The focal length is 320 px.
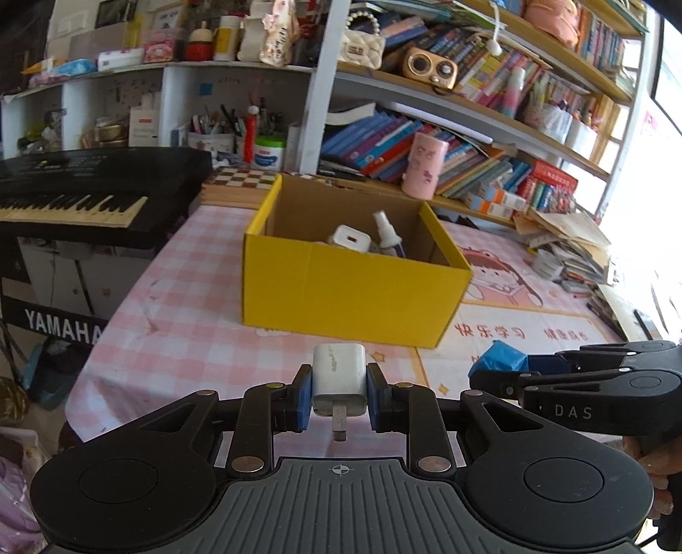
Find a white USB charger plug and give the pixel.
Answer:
(340, 375)

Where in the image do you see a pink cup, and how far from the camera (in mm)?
(424, 171), 719 mm

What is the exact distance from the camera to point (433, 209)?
86.1 centimetres

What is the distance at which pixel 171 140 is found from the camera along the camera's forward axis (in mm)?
722

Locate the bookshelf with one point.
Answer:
(490,128)

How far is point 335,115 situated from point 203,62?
1.198 feet

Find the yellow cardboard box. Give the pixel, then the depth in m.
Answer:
(350, 294), 0.324 m

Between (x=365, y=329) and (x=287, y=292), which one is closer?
(x=287, y=292)

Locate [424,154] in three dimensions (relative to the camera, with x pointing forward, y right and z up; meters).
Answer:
(0.700, 0.196, 0.335)

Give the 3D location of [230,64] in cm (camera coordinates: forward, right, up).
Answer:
(58.1, -26.8, 54.9)

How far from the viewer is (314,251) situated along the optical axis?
0.29 metres

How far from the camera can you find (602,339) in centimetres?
49.8

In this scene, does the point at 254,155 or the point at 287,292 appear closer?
the point at 287,292

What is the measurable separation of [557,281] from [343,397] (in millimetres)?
763

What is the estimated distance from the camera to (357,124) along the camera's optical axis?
2.378 ft

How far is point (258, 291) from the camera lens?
1.051 ft

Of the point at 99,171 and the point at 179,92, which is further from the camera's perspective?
the point at 179,92

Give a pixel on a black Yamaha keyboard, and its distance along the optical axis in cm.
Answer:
(85, 188), 50.8 cm

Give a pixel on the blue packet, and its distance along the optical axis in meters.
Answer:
(499, 362), 0.197 meters

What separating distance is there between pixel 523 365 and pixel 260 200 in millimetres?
540

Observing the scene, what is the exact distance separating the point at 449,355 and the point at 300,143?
58.8 cm

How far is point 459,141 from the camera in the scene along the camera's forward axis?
2.457 feet

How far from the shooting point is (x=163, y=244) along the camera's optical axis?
0.49 meters
